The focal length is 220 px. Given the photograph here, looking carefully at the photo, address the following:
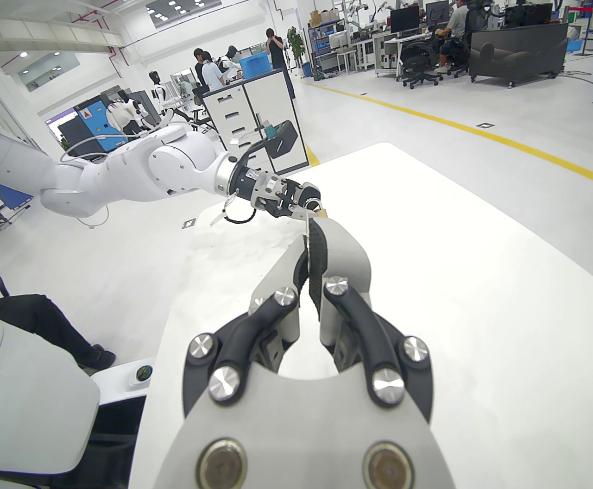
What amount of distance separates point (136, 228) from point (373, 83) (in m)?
5.046

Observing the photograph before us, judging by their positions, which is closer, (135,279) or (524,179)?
(524,179)

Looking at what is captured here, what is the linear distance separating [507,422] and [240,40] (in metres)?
7.035

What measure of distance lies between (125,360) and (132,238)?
1.543 metres

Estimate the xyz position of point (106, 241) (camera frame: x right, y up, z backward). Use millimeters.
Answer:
(-2268, -79, -2496)

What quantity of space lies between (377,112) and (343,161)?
314.1 cm

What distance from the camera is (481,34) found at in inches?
105.00

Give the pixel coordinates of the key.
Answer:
(307, 223)

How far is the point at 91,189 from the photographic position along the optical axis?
0.385 m

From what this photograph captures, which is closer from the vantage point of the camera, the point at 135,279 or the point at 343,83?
the point at 135,279

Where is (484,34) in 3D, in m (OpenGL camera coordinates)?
(2.438, 2.634, -2.619)

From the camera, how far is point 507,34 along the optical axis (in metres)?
2.366

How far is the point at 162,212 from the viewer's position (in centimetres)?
263.3

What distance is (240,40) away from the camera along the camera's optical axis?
16.580ft

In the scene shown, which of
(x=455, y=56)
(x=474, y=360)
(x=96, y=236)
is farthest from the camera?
(x=455, y=56)

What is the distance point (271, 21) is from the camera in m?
4.964

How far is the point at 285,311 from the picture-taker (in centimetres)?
8.4

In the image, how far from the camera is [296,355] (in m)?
0.267
